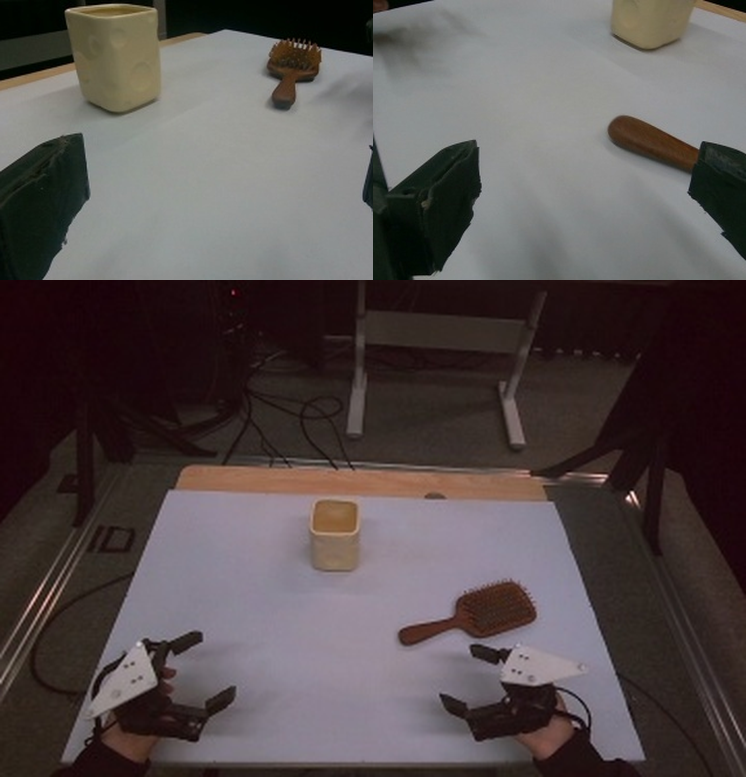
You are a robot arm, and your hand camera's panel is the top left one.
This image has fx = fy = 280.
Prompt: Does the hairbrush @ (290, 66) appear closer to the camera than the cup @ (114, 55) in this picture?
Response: no

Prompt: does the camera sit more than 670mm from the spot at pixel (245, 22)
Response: yes

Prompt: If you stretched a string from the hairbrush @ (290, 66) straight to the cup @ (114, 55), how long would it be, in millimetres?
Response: 277mm

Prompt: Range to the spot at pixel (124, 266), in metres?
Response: 0.177m

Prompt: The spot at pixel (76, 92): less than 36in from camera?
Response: yes

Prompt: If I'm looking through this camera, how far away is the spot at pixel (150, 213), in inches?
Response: 8.4in

